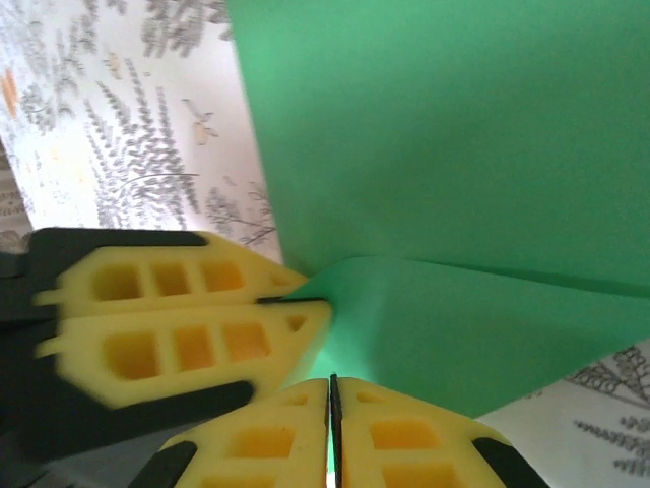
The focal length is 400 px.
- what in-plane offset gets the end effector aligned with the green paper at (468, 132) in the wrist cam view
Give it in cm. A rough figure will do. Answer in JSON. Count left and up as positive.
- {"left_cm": -2, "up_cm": 6}
